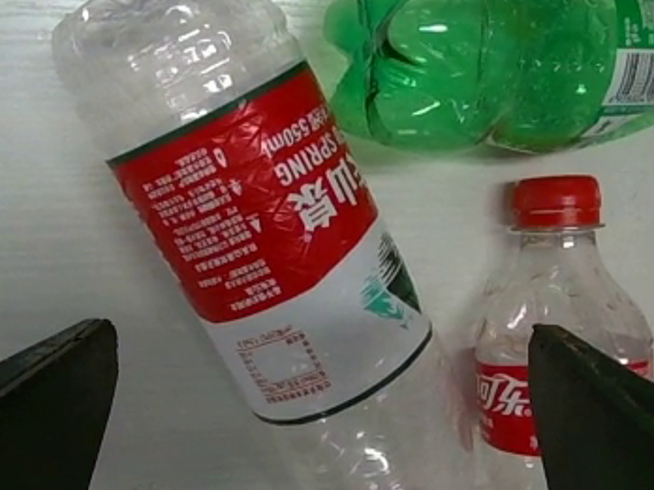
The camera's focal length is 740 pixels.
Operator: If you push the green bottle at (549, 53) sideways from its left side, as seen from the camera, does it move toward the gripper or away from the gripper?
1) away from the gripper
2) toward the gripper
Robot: 1) away from the gripper
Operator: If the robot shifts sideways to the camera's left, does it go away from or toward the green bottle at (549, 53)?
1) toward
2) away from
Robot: 2) away from
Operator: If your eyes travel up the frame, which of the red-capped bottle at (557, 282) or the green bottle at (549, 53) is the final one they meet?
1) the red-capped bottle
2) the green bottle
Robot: 2) the green bottle
